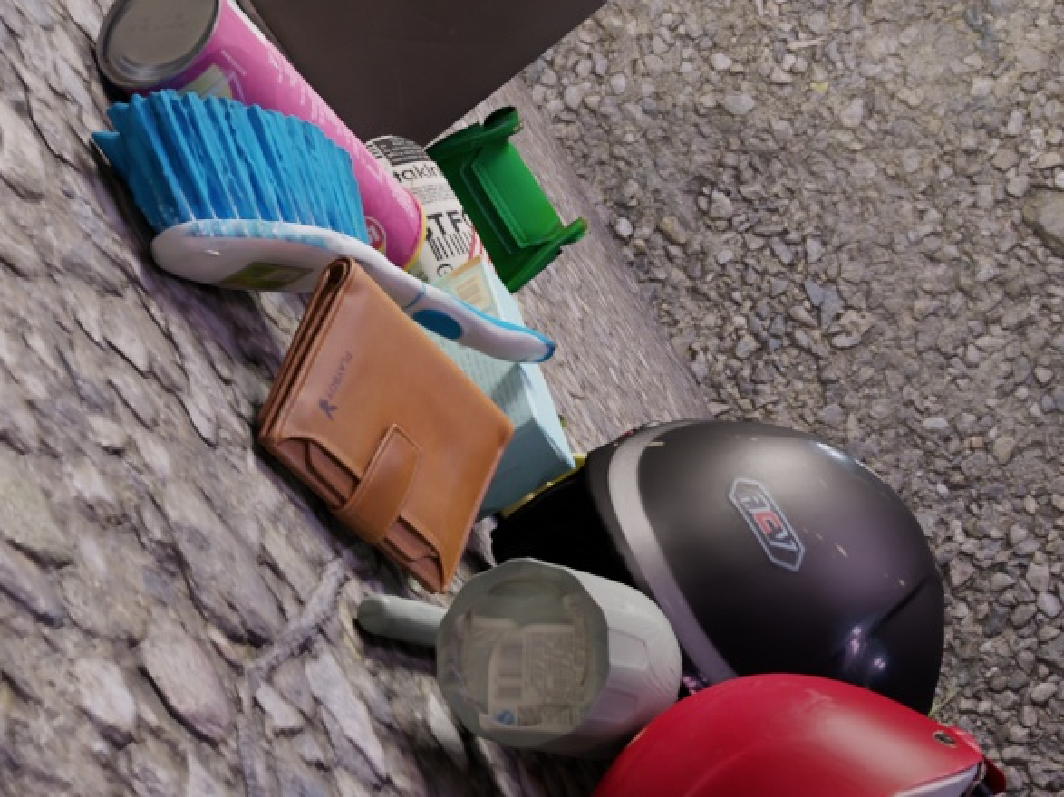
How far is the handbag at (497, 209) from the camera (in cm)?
129.0
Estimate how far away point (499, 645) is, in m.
0.693
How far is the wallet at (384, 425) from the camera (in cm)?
76.8
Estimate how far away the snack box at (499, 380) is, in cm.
99.9
